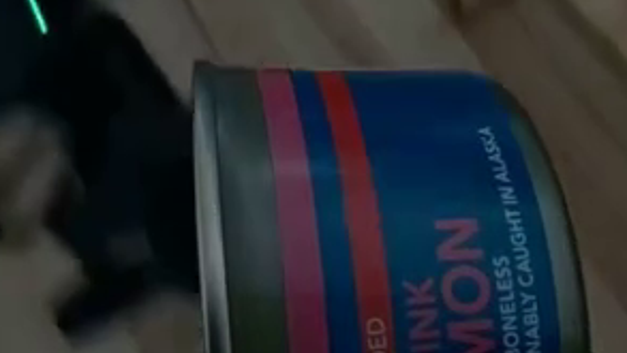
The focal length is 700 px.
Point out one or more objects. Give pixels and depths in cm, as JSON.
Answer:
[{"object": "blue-labelled salmon tin", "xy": [386, 319], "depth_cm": 7.4}]

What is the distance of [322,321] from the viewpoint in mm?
73

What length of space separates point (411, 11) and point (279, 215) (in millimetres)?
392

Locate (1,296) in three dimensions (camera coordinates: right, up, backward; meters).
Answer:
(-0.219, -0.085, -0.487)

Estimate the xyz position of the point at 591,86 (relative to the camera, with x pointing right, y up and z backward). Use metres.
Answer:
(0.155, 0.050, -0.386)

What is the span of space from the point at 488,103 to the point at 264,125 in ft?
0.10

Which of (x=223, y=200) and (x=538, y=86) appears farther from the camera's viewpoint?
(x=538, y=86)

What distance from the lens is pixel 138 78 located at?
36.8 centimetres

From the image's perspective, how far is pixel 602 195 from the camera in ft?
1.18

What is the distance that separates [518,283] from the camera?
0.254 feet

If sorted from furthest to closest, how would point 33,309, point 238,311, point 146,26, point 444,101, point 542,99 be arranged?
point 146,26 → point 33,309 → point 542,99 → point 444,101 → point 238,311

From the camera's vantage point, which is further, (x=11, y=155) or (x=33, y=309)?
(x=11, y=155)

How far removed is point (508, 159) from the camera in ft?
0.28

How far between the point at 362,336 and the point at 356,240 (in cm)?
1.1

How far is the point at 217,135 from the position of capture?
82 mm

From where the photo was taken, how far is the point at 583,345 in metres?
0.08

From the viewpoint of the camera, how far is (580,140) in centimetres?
37.6
